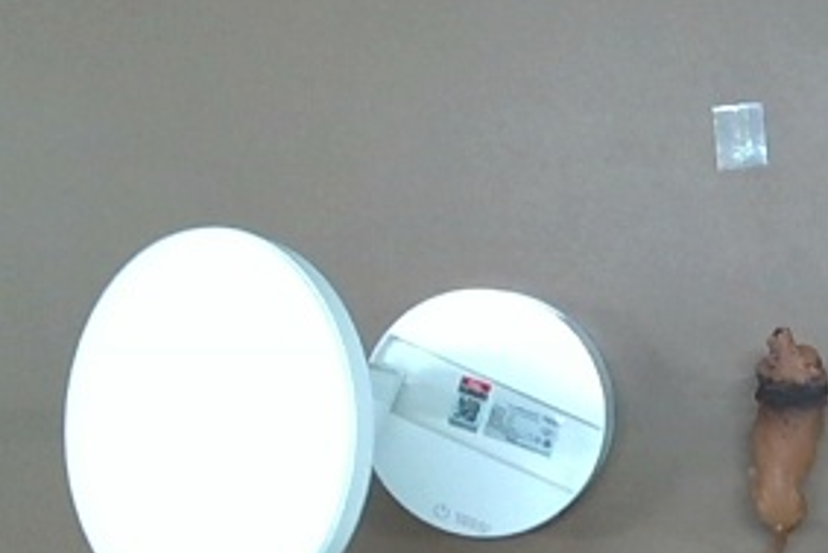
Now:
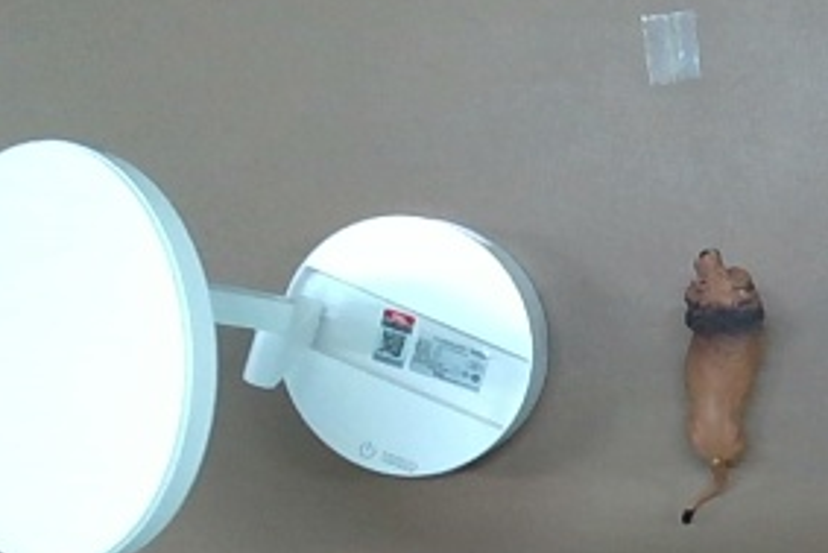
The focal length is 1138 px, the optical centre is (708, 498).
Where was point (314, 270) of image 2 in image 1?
[396, 338]
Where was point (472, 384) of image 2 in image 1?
[544, 450]
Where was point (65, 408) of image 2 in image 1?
[222, 475]
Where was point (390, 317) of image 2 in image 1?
[467, 384]
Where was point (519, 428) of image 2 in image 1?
[585, 492]
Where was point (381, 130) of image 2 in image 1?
[462, 206]
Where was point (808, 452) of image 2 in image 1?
out of view
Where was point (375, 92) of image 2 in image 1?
[457, 170]
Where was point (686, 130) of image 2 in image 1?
[752, 213]
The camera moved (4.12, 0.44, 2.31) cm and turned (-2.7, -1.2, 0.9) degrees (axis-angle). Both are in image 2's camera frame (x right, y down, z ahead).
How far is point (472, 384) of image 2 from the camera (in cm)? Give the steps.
In image 1: (544, 450)
Lens distortion: small
With the camera's turn undone = (544, 450) rotated by (2.7, 1.2, -0.9) degrees = (567, 399)
Parallax in x = 567 - 472 = 95 px
Pixels from centre = 567 - 708 = -141 px
Depth = (focal length * move right - pixels from centre * move ahead) / parallax = (1138 * 4.12 - (-141) * 2.31) / 95 = (4688.56 - (-325.71)) / 95 = 5014.27 / 95 = 52.8 cm
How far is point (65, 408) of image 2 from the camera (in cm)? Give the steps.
In image 1: (222, 475)
Lens distortion: small
With the camera's turn undone = (222, 475) rotated by (2.7, 1.2, -0.9) degrees = (248, 429)
Parallax in x = 248 - 65 = 183 px
Pixels from centre = 248 - 708 = -460 px
Depth = (focal length * move right - pixels from centre * move ahead) / parallax = (1138 * 4.12 - (-460) * 2.31) / 183 = (4688.56 - (-1062.6)) / 183 = 5751.16 / 183 = 31.4 cm
